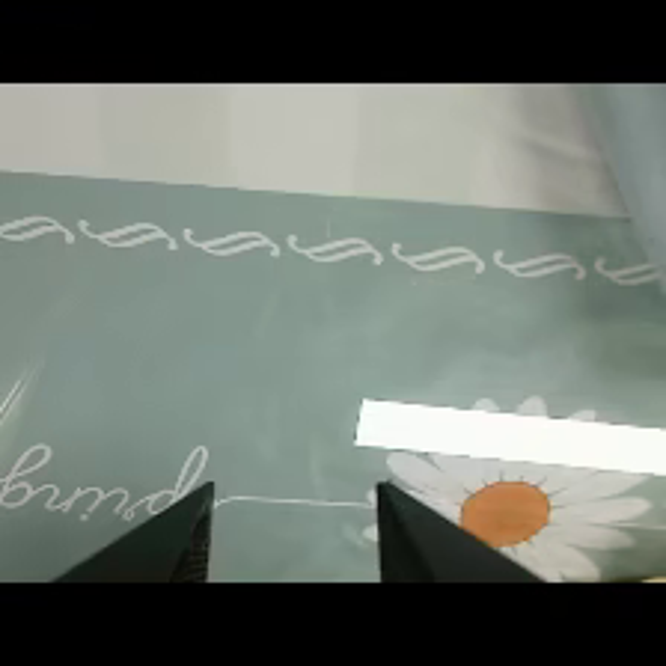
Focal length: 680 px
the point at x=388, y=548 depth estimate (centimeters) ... 18.1
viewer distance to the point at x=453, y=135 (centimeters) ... 22.2
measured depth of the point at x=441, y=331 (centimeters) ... 25.4
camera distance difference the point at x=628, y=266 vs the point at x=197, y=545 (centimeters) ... 7.1
